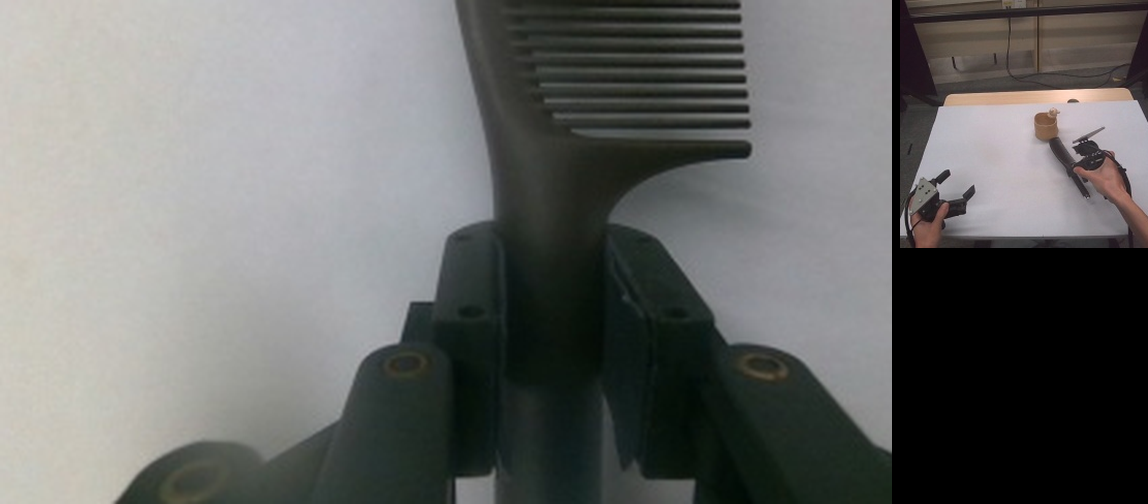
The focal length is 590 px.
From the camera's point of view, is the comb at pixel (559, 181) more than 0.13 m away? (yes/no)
No.
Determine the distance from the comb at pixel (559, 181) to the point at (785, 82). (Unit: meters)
0.07
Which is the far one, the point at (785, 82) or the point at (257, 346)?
point at (257, 346)
